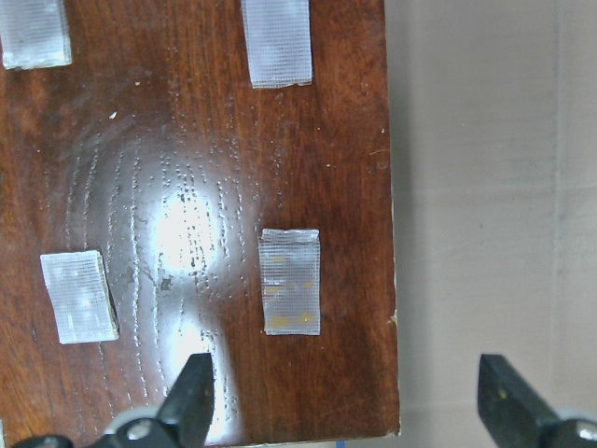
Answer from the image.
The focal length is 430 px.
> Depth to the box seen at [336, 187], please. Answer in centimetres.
23.1
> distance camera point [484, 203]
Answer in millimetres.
445
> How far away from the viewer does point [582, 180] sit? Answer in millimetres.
444
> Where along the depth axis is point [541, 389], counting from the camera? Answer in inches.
18.9
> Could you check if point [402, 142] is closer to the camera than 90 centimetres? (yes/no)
yes
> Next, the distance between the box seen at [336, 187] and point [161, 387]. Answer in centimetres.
15.3
